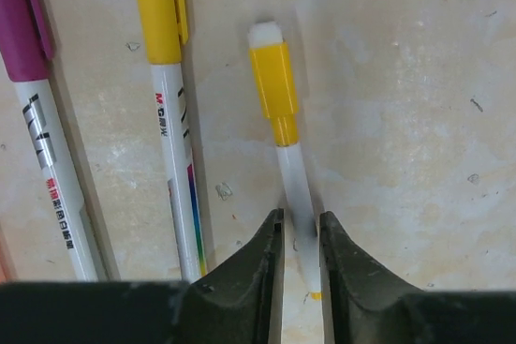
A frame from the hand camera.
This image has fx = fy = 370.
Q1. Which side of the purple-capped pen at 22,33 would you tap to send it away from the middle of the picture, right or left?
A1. right

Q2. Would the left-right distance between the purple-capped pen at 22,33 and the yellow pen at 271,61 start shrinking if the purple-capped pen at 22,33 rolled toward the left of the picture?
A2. no

